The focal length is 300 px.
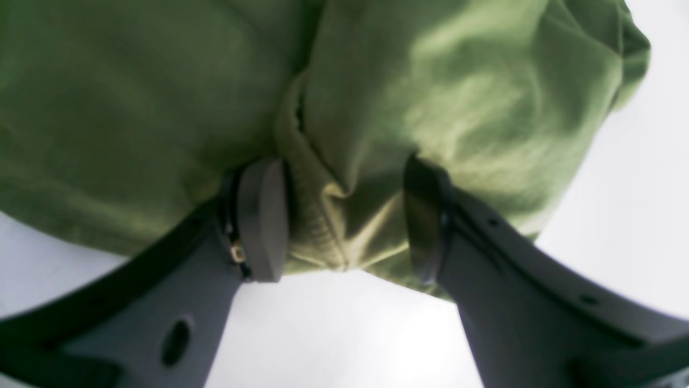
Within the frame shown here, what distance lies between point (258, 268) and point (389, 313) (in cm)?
9.8

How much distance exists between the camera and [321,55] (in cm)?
10.4

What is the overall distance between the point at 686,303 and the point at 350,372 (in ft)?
0.895

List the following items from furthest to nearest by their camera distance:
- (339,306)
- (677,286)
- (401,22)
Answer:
(677,286), (339,306), (401,22)

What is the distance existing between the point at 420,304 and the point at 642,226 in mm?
181

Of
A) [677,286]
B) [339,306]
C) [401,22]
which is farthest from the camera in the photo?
[677,286]

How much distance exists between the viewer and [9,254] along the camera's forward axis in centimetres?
11.2

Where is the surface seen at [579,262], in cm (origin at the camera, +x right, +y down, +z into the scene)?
(16.1, 4.6, 20.1)

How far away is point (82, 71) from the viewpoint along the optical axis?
111 mm

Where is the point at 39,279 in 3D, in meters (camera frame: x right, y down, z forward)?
(-0.121, 0.034, 0.115)

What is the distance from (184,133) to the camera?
0.122 m

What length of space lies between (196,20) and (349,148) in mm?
82

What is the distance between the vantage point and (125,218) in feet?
0.385

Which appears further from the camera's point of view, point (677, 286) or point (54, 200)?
point (677, 286)

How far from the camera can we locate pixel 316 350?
15.4 centimetres

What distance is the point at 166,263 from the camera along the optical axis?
0.210 ft

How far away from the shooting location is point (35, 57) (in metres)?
0.108

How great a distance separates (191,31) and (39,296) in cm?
12.2

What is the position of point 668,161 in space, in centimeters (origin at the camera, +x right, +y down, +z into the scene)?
(23.4, -2.4, 21.0)

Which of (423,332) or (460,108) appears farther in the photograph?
(423,332)

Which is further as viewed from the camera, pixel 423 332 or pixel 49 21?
pixel 423 332

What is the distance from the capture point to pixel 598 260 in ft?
0.668

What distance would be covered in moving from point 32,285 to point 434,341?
189 millimetres
